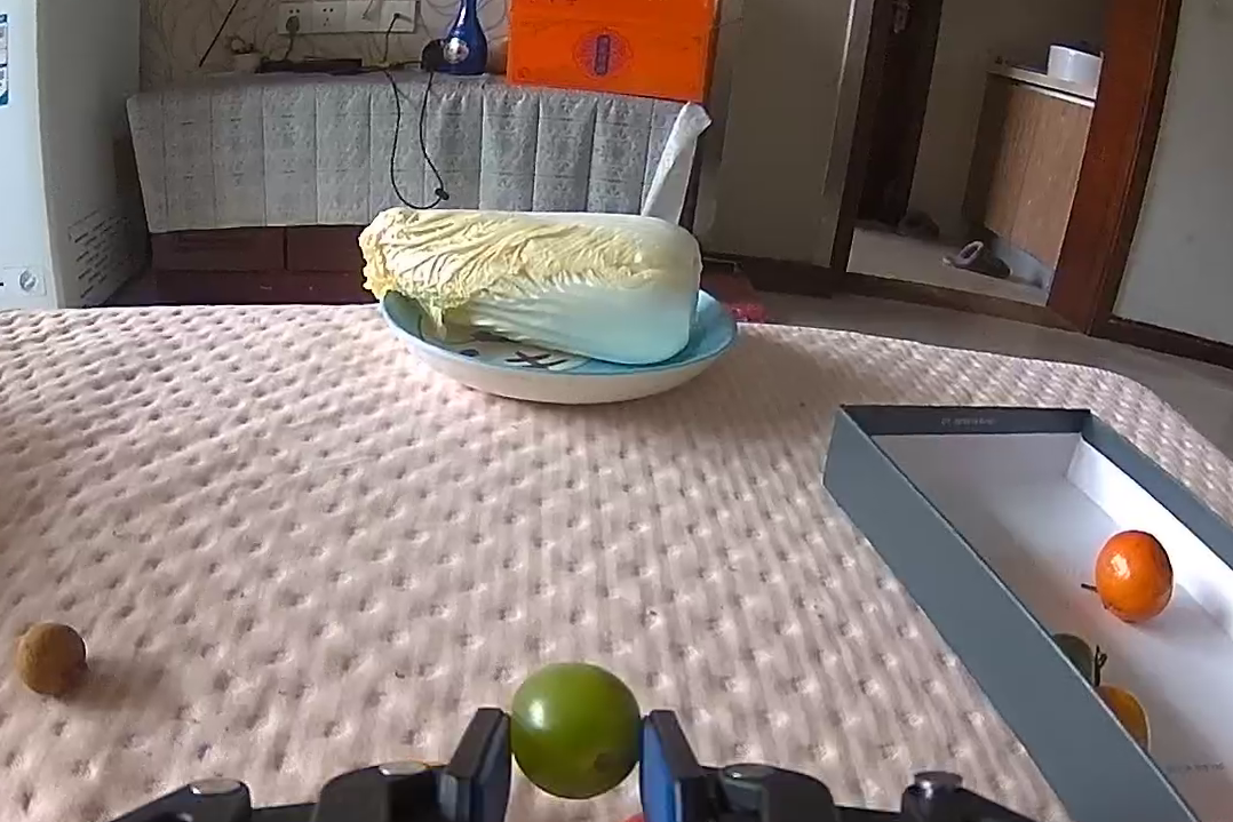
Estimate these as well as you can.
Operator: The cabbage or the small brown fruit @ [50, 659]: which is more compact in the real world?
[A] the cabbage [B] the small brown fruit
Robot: [B]
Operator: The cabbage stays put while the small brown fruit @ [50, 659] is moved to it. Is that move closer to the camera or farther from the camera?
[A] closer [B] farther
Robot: [B]
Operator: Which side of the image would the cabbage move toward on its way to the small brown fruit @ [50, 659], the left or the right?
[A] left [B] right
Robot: [A]
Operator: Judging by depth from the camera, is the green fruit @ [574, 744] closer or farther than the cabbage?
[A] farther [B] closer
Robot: [B]
